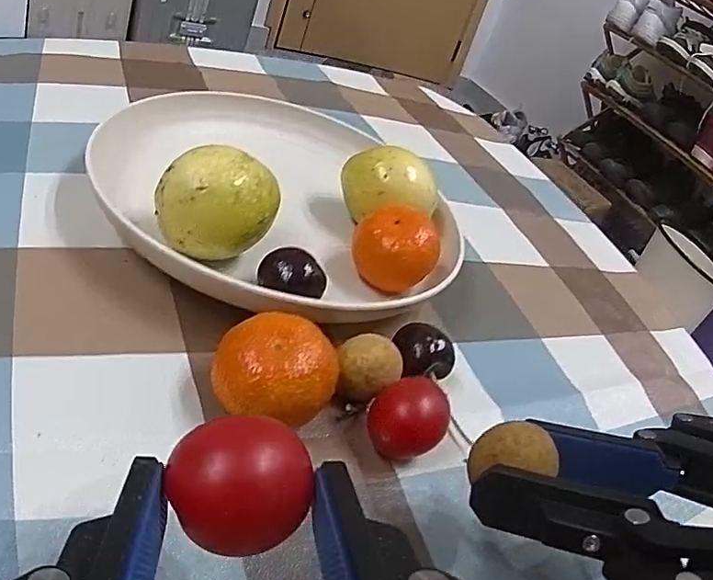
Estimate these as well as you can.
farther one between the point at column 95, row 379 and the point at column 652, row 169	The point at column 652, row 169
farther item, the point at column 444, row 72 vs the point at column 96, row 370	The point at column 444, row 72
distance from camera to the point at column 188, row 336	21 centimeters
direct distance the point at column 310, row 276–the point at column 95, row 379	9 centimeters
